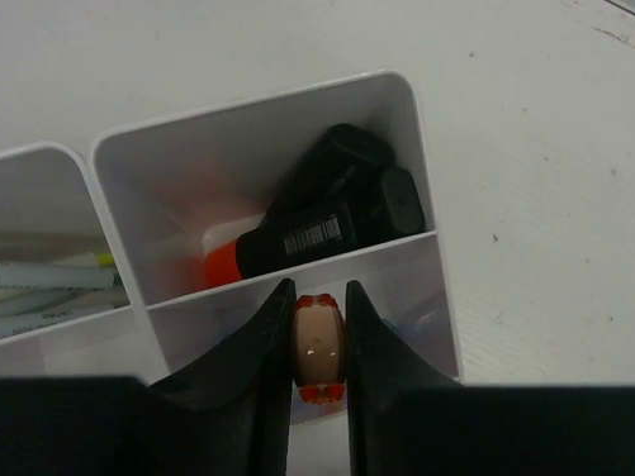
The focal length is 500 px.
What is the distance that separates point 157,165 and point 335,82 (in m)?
0.063

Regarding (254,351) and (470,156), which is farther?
(470,156)

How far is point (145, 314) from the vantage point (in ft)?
0.490

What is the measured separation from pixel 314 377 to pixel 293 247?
0.082 m

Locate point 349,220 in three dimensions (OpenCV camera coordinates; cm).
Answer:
(1.1, -0.6, 17.5)

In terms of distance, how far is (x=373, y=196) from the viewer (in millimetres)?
169

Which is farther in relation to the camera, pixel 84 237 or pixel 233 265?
pixel 233 265

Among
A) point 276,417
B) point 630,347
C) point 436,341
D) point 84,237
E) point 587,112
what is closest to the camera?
point 276,417

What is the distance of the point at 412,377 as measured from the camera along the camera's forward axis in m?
0.081

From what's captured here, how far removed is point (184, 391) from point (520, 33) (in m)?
0.294

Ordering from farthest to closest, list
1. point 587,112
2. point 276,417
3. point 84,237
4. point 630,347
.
point 587,112 > point 630,347 > point 84,237 > point 276,417

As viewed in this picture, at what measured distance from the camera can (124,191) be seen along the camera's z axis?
0.504ft

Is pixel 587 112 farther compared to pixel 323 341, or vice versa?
pixel 587 112

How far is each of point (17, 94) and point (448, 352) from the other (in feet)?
0.896

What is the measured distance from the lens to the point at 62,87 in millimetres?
286

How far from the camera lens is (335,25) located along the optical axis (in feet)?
0.952

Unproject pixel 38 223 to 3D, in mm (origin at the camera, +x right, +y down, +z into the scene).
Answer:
(-99, -5, 179)

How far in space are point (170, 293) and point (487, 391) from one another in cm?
15.7

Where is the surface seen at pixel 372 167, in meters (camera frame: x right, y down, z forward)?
(0.019, -0.024, 0.169)

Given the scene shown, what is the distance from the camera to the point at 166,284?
177 mm

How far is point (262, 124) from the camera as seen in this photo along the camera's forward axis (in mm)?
154

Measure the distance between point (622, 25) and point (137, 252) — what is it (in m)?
0.306

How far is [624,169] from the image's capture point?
0.898ft
